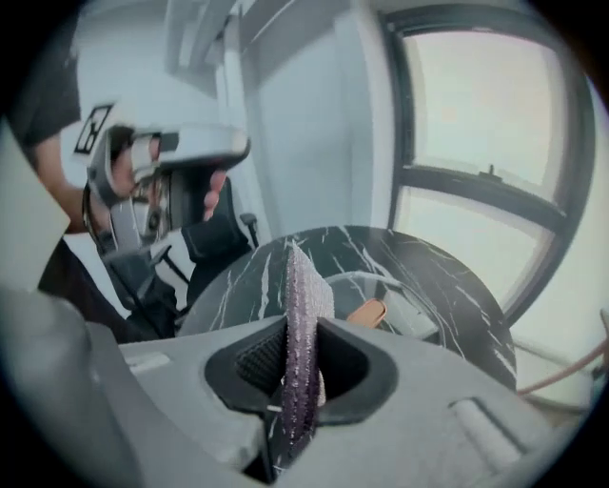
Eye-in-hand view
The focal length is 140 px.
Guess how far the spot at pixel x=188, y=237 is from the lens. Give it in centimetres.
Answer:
90.2 centimetres
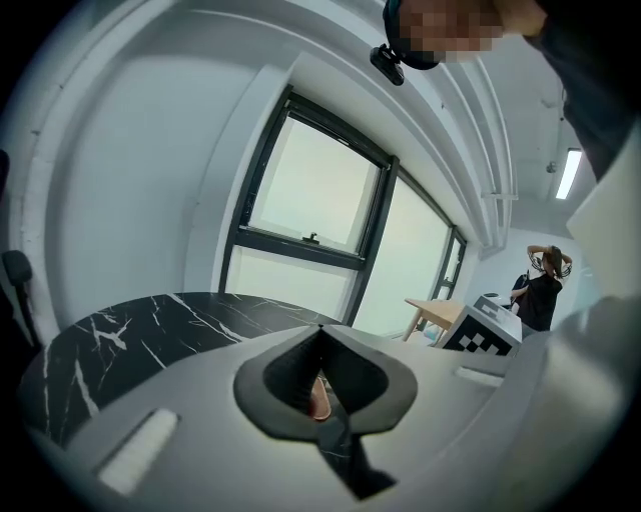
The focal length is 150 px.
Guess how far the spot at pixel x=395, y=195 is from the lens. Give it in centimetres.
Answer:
118.5 centimetres
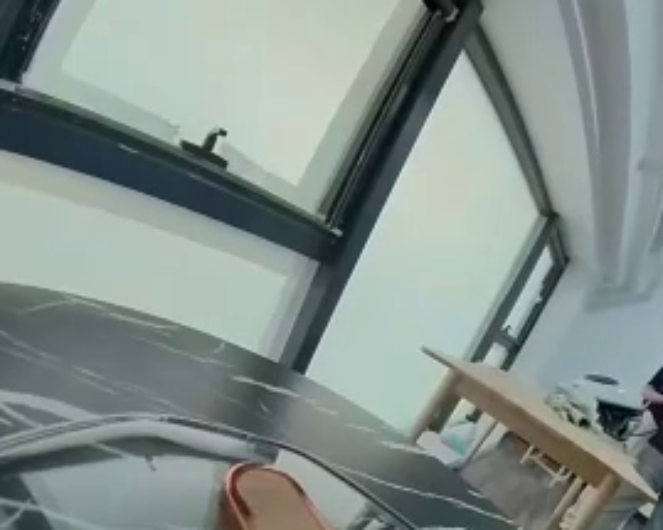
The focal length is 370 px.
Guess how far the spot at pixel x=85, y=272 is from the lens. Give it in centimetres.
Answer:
70.6 centimetres
